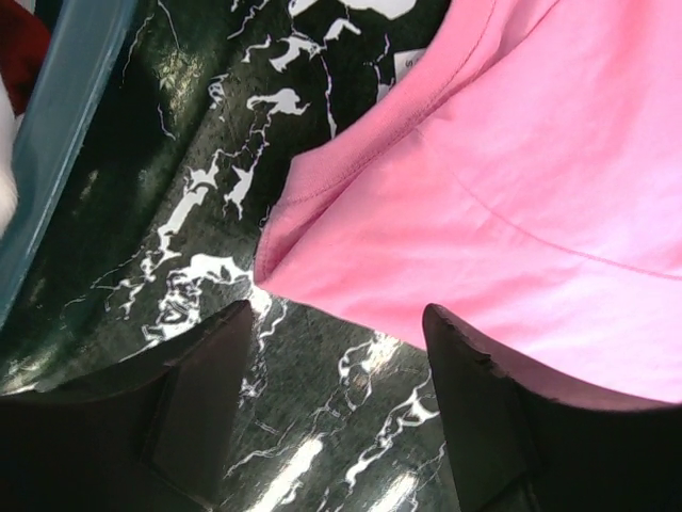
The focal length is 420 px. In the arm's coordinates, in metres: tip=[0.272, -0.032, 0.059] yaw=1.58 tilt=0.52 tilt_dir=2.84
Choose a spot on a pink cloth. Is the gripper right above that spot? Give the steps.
Pink cloth: pixel (505, 192)
Spot straight below the gripper: (323, 270)
Gap right in the image ~ 0.084 m
Gap up in the image ~ 0.032 m
Image right, in the arm's axes = (cos(yaw), sin(yaw)) = (cos(1.58), sin(1.58)) = (-0.009, 1.000)
Image up, in the arm's axes = (-sin(yaw), cos(yaw)) = (-1.000, -0.009)
Move = gap right * image right + gap up * image up = 0.084 * (-0.009, 1.000) + 0.032 * (-1.000, -0.009) = (-0.033, 0.084) m
Goal = tip + move = (0.272, -0.032) + (-0.033, 0.084) = (0.239, 0.052) m
Distance to move = sqrt((-0.033)**2 + 0.084**2) = 0.090 m
Lined up (within 0.02 m)? 0.090 >= 0.02, so no
